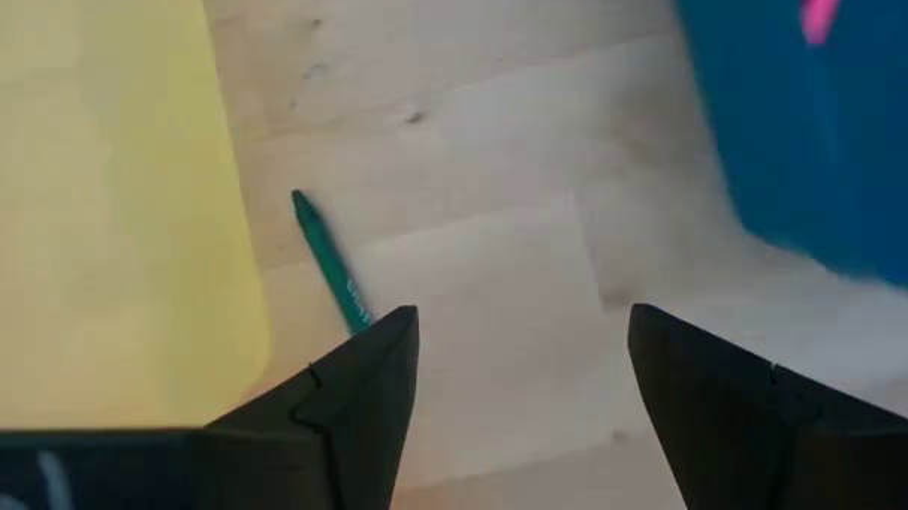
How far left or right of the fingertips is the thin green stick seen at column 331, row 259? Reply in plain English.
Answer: Taken left-right from the claw, the thin green stick seen at column 331, row 259 is located 66 millimeters to the left.
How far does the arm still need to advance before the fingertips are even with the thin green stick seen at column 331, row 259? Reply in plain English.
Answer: The axial distance from the jaws to the thin green stick seen at column 331, row 259 is 69 millimeters.
